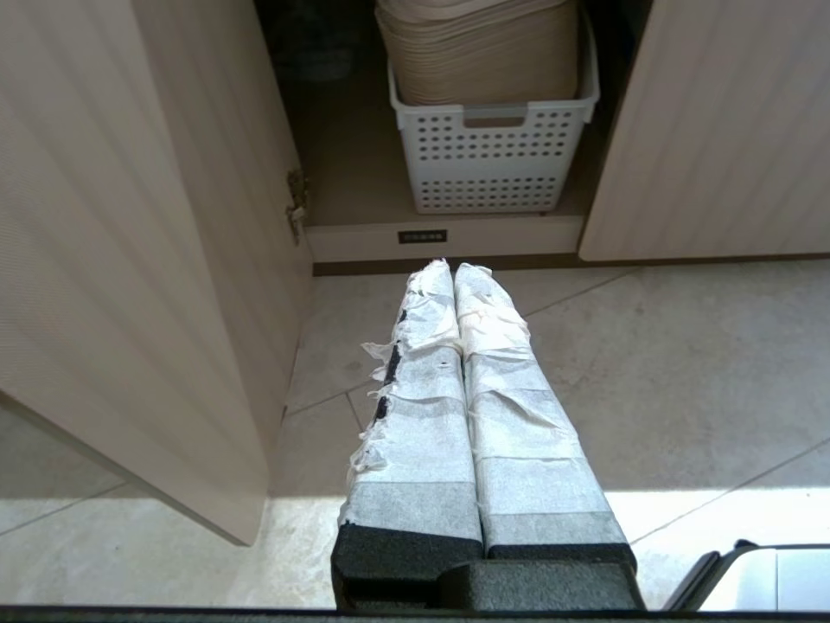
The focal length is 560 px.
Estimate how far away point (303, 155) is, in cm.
93.7
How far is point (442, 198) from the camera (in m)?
0.82
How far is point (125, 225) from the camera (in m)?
0.38
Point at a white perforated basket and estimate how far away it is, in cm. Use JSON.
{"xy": [487, 152], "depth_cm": 73.8}
